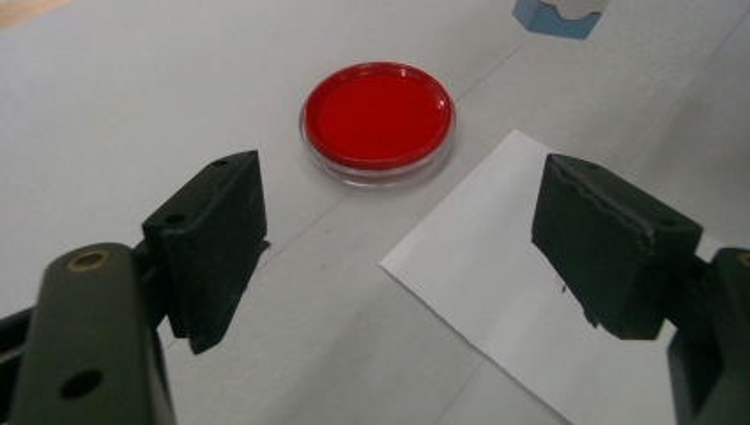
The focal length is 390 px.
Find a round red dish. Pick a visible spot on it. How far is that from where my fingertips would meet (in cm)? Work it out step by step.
Where the fingertips would meet: pixel (392, 196), depth ≈ 10.8 cm
Round red dish: pixel (379, 121), depth ≈ 19.5 cm
Ahead = object depth - fingertip depth = 19.5 - 10.8 = 8.7 cm
Right of the fingertips ≈ -0.3 cm
Down from the fingertips ≈ -4.2 cm
Distance = √(ahead² + right² + down²) = √(8.7² + (-0.3)² + (-4.2)²) = 9.7 cm
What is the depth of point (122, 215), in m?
0.185
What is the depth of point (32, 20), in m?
0.284
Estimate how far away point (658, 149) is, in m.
0.194
